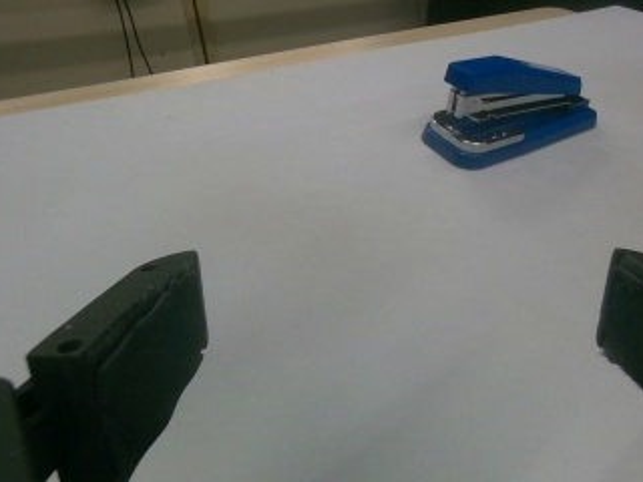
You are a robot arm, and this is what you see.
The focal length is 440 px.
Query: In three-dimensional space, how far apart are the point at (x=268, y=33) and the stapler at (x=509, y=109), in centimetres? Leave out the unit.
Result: 139.8
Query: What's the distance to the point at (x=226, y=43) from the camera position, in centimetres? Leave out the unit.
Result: 144.9
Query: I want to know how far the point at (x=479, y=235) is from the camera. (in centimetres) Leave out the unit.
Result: 23.1
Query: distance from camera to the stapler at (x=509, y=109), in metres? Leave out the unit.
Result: 0.285
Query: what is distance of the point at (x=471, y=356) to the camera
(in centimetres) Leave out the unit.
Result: 17.6
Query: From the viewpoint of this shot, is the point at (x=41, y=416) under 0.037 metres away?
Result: No.
